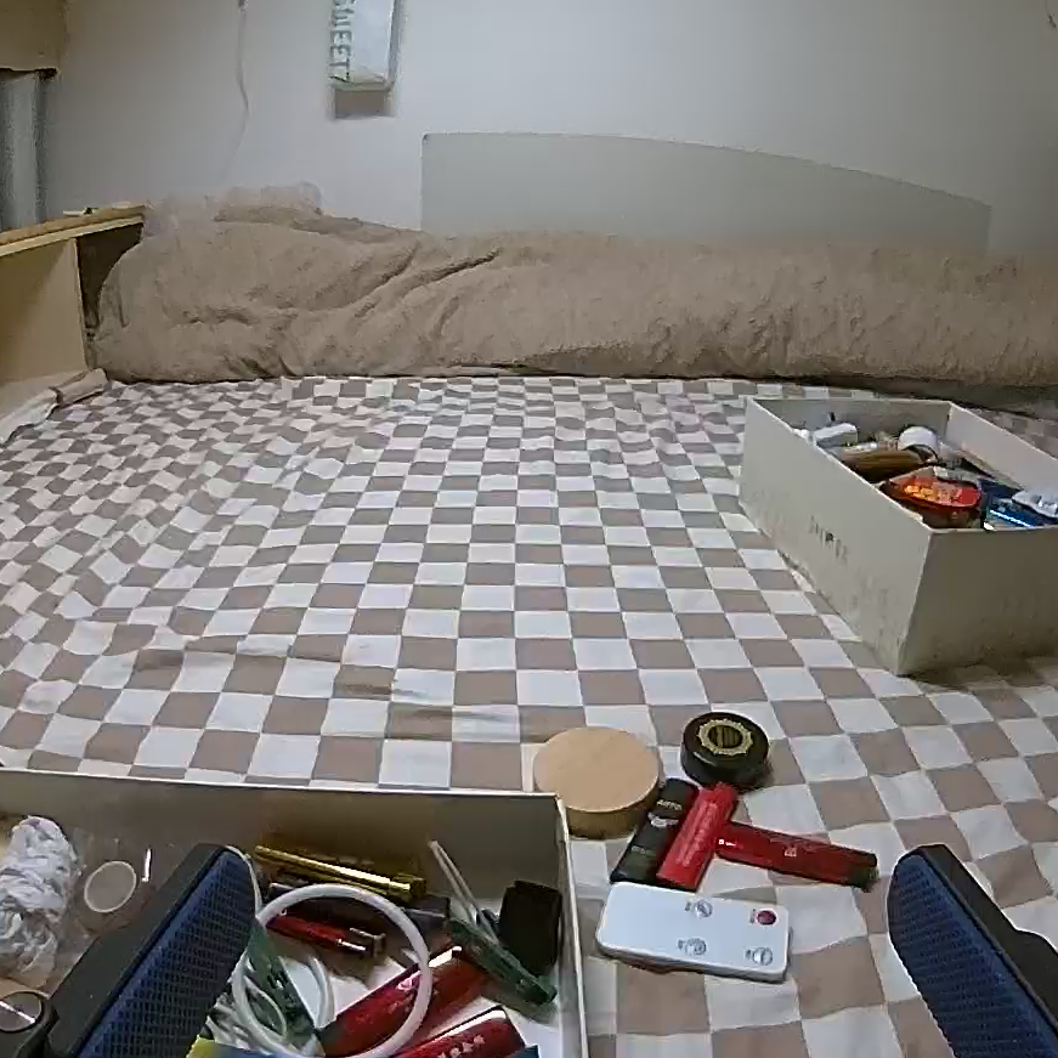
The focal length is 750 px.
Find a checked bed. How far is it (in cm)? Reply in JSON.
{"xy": [388, 576], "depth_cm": 58.1}
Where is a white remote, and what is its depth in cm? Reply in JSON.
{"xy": [694, 931], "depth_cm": 30.3}
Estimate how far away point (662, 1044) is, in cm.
25.9
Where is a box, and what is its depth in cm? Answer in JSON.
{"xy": [276, 803], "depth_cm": 30.2}
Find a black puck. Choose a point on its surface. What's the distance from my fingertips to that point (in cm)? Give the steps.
Where the fingertips would meet: pixel (580, 844), depth ≈ 12.9 cm
Black puck: pixel (728, 748), depth ≈ 39.6 cm
Ahead = object depth - fingertip depth = 39.6 - 12.9 = 26.7 cm
Right of the fingertips ≈ 8.2 cm
Down from the fingertips ≈ 2.3 cm
Straight-line distance = √(ahead² + right² + down²) = √(26.7² + 8.2² + 2.3²) = 28.0 cm
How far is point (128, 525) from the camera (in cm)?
64.9
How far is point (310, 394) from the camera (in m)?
0.99
